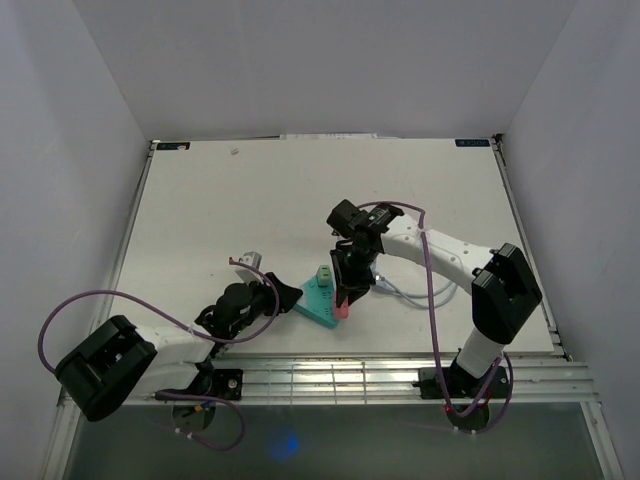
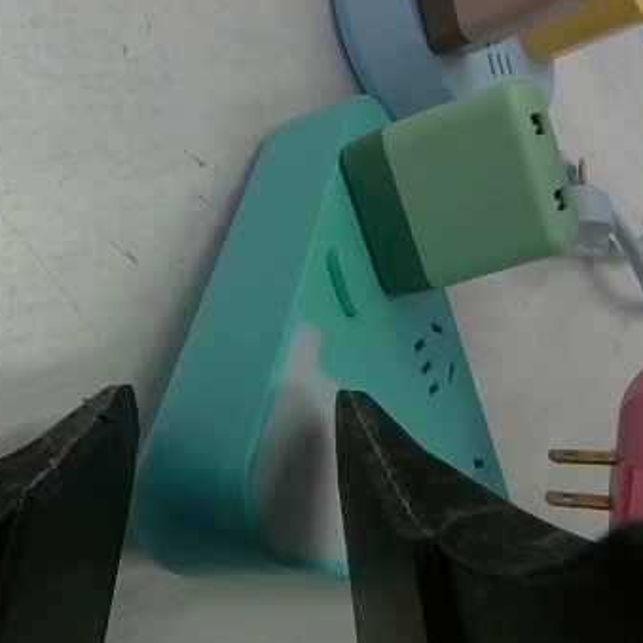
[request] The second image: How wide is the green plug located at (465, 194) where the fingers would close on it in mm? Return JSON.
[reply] {"result_mm": 51}
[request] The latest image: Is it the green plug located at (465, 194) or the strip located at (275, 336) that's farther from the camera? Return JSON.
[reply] {"result": "green plug"}
